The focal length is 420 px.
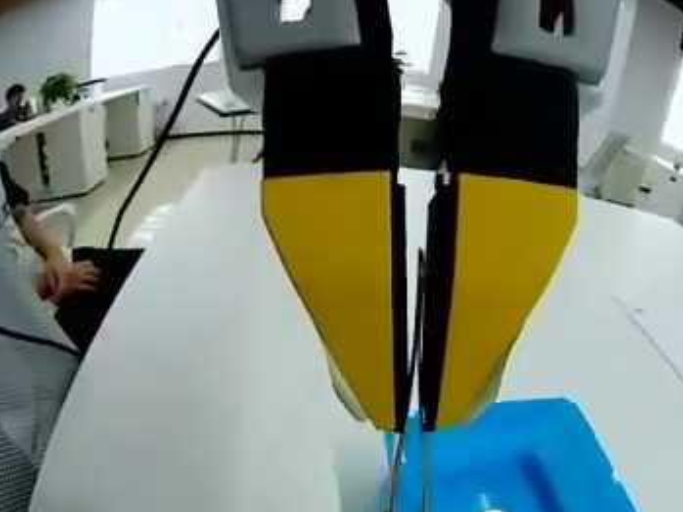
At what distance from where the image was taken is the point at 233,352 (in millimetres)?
316

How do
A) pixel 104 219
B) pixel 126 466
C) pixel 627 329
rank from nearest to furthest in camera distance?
pixel 126 466 < pixel 627 329 < pixel 104 219

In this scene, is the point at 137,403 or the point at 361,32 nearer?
the point at 361,32

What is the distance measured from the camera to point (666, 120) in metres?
3.428

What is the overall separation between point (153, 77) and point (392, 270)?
4763 mm

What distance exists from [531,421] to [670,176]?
11.145ft

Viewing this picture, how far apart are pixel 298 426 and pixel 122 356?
0.547ft

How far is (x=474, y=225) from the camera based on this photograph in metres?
0.063

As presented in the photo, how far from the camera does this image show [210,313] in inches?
14.18

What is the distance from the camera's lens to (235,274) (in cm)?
42.3

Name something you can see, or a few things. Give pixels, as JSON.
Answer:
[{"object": "thin metal tweezers", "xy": [394, 475]}]

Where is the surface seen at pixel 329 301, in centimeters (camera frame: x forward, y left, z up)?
(6.7, 0.2, -0.7)

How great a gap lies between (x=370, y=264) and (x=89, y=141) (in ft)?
11.857

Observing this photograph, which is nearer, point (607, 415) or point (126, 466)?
point (126, 466)

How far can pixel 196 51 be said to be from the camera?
3816 millimetres

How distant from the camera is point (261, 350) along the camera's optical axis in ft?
1.047

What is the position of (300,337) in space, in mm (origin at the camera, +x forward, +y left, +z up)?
(337, 35, -66)

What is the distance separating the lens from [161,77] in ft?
12.715
